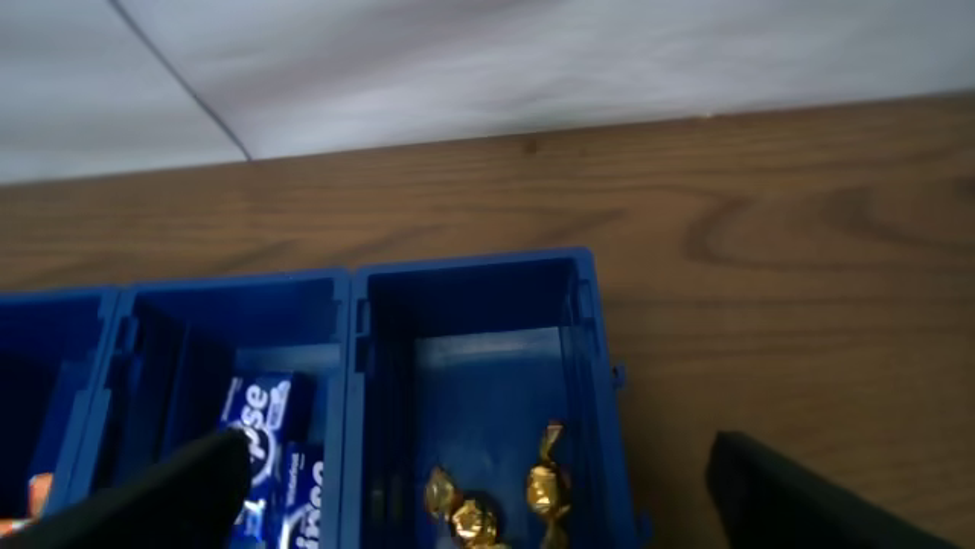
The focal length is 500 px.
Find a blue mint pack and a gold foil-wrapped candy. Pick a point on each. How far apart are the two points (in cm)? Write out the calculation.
Blue mint pack: at (268, 397), depth ~ 23.9 cm
Gold foil-wrapped candy: at (546, 493), depth ~ 23.0 cm
Difference in the image plane ~ 13.9 cm
Depth difference = 23.9 - 23.0 = 0.9 cm
Total distance = sqrt(difference in the image plane**2 + depth difference**2) = sqrt(13.9**2 + 0.9**2) = 13.9 cm
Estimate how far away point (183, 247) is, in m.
0.313
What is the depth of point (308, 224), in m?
0.314
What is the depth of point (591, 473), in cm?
19.3
